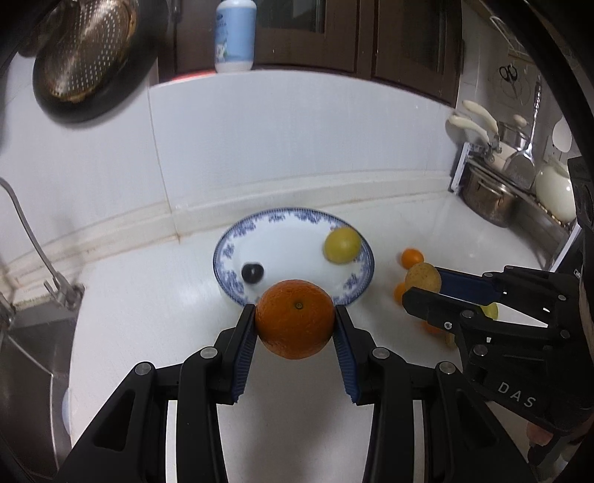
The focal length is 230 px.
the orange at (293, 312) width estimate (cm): 3.7
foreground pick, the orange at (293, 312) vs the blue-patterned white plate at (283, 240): orange
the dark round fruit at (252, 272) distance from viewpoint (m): 0.268
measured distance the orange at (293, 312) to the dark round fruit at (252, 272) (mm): 179
